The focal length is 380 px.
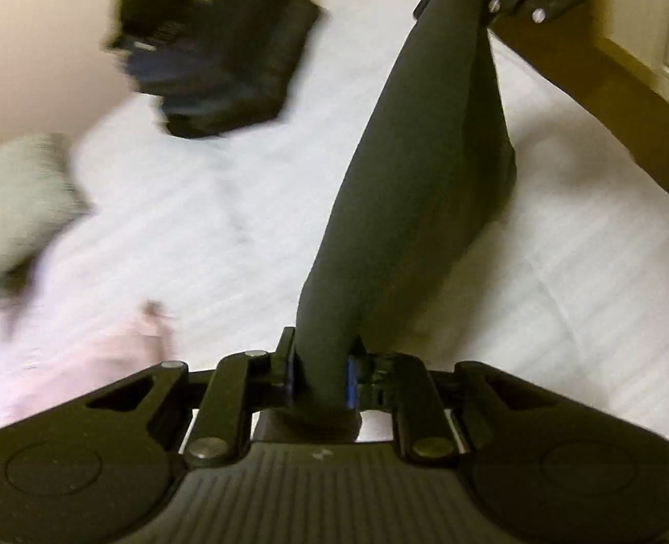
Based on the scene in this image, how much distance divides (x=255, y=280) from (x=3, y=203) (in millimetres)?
641

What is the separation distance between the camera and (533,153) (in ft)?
1.25

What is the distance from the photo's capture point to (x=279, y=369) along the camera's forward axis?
0.11m

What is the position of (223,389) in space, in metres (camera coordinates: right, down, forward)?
(-0.026, 0.028, 0.085)

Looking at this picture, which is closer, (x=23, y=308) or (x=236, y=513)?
(x=236, y=513)

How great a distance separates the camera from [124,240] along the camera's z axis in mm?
602

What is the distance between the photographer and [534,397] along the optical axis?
0.08 m

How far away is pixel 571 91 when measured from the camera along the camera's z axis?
1.15 metres

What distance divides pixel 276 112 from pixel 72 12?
4.652ft

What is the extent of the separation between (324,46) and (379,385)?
2.228 ft

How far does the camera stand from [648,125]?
97.8 centimetres

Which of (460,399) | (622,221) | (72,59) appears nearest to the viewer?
(460,399)

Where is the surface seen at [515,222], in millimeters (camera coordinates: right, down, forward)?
(183, -48, 361)

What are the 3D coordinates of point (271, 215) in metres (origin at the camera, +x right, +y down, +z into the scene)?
(-0.082, -0.073, 0.503)

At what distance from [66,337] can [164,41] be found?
0.53m

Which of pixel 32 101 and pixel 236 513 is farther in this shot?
pixel 32 101

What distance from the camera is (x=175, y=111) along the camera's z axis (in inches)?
25.78

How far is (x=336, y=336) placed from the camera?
0.385 ft

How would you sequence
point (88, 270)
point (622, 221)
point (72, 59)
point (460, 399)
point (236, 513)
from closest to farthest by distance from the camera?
point (236, 513) → point (460, 399) → point (622, 221) → point (88, 270) → point (72, 59)

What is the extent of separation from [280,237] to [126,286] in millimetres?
282

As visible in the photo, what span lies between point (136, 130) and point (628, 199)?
35.60 inches

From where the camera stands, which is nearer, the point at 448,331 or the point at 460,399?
the point at 460,399

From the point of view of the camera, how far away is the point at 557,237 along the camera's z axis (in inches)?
13.25
